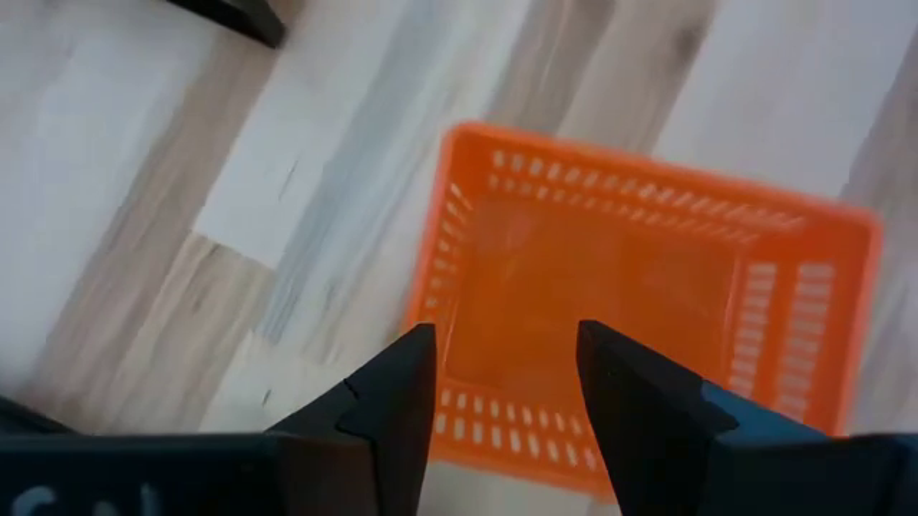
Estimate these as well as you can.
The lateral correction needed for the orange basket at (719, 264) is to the right.
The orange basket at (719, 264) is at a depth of 8 in.
